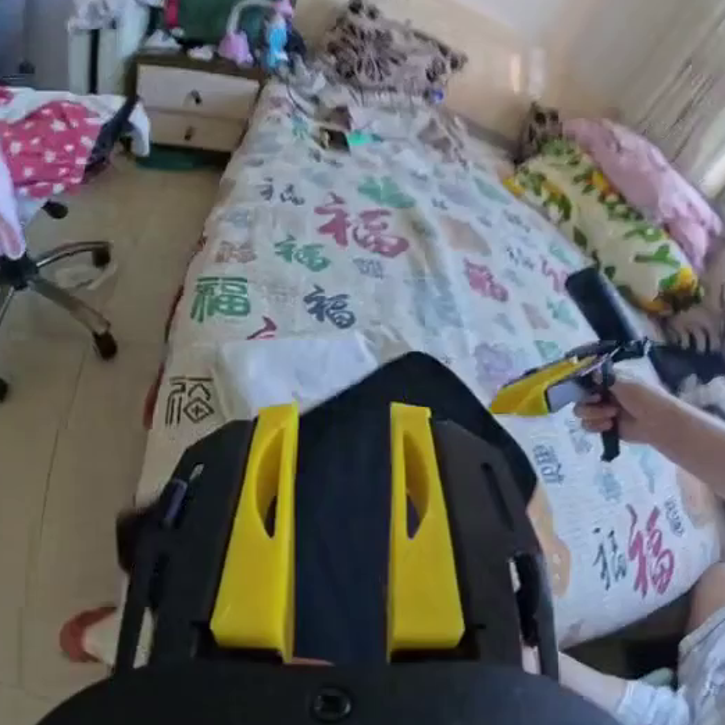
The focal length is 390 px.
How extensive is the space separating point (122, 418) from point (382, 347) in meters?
0.697

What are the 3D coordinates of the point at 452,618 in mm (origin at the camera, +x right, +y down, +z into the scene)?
(17, 45, 59)

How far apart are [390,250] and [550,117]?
5.622 feet

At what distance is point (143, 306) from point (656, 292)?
1.808 metres

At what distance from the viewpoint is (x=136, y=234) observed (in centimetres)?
120.5

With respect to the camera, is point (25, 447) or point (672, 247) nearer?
point (25, 447)

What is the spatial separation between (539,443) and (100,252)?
1.291 m

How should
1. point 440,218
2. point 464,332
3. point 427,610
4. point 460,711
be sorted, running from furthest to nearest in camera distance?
point 440,218 > point 464,332 > point 427,610 > point 460,711

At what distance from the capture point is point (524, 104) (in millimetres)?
1851

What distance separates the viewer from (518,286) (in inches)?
38.94

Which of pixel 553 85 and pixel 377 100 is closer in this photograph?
pixel 377 100

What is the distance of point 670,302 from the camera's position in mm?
1399

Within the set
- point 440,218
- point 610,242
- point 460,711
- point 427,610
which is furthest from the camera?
point 610,242

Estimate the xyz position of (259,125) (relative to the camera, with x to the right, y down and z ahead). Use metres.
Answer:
(-0.316, -0.754, 1.082)

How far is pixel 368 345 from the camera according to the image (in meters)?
0.614

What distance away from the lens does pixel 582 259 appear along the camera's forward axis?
138.0cm

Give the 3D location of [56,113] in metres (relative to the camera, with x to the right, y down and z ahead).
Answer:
(-0.573, -0.496, 0.513)

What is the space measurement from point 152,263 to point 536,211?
148.1 centimetres

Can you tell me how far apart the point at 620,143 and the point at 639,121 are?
2.064 feet

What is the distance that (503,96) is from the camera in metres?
1.812

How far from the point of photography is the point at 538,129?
1811mm

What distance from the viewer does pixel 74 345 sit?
35.88 inches
